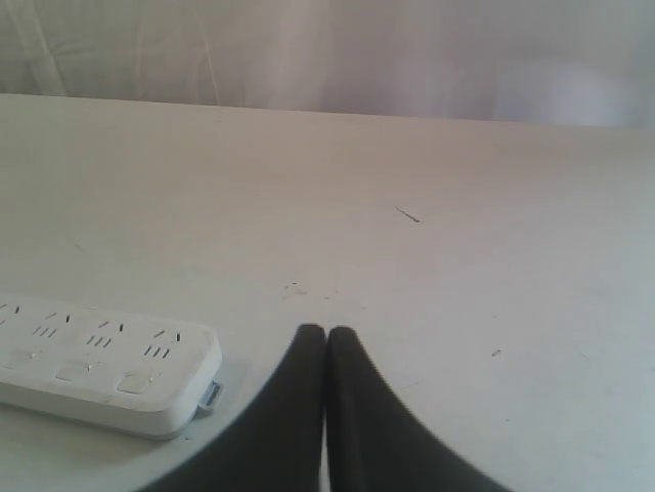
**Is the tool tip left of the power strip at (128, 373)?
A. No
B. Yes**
A

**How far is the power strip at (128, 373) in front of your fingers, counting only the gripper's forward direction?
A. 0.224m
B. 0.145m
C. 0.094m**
B

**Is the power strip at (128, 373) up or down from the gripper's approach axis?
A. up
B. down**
B

